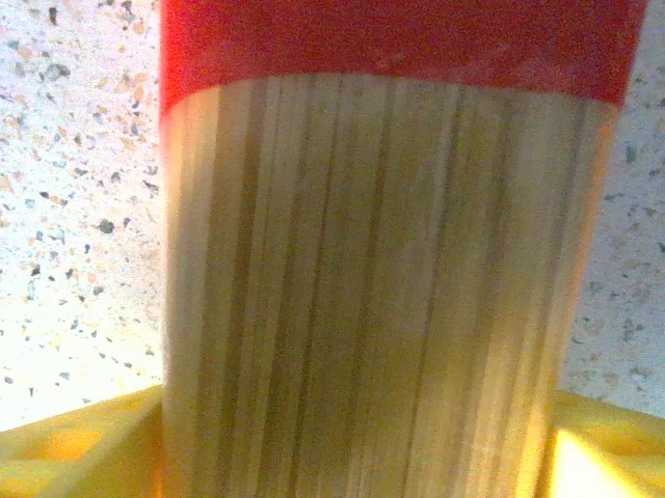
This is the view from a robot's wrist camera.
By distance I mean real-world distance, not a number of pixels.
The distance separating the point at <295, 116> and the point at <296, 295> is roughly 2.7 cm.
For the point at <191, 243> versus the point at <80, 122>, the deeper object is the point at <80, 122>.
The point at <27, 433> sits 6.8 cm from the camera.
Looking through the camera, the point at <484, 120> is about 6.0 cm away.
